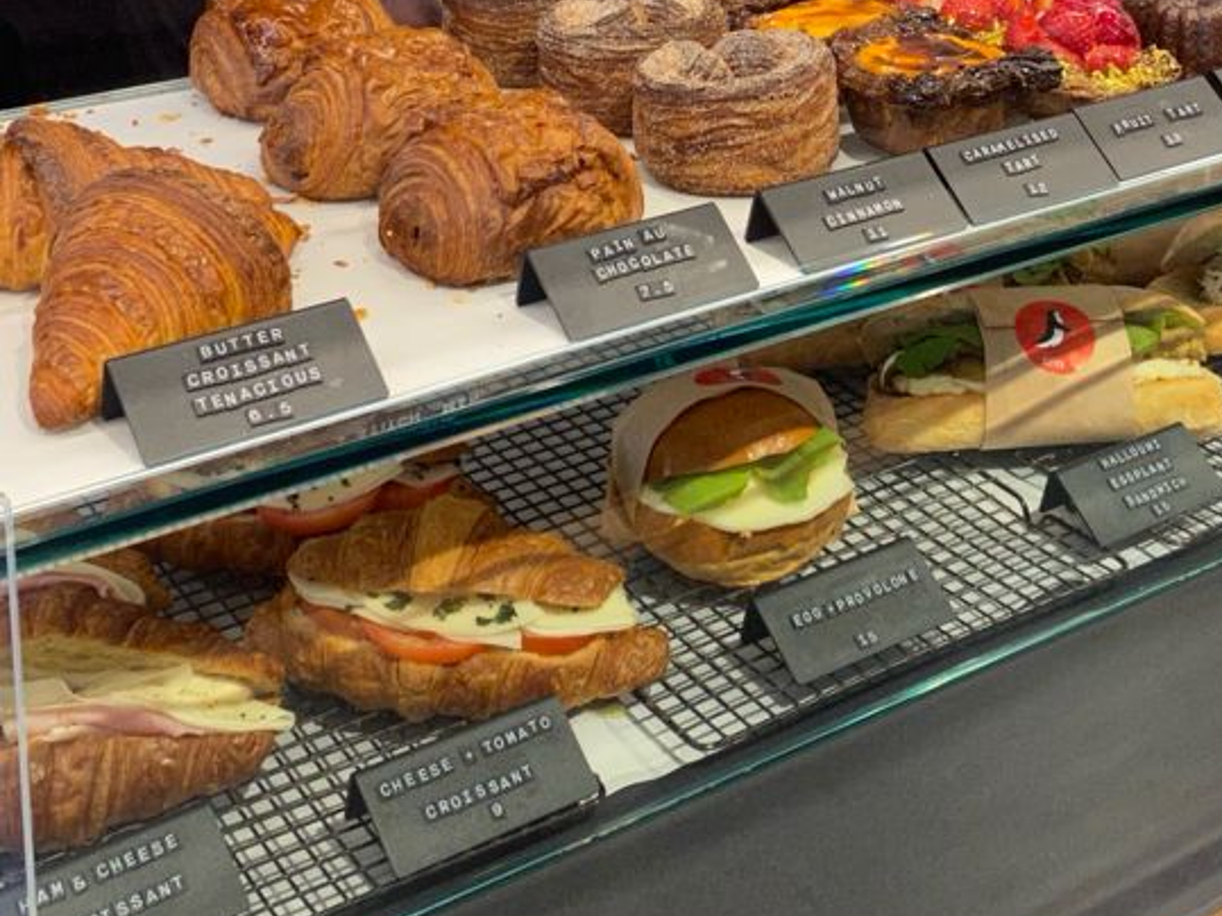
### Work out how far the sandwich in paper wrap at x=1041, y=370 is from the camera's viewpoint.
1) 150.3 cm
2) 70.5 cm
1

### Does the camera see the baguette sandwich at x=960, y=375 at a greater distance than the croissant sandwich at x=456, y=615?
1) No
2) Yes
2

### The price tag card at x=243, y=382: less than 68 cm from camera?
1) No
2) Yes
1

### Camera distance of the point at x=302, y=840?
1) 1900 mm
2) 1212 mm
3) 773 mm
2

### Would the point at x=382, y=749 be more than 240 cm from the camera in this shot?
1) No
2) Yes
1

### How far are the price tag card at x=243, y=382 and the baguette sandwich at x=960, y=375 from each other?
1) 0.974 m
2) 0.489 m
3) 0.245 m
2

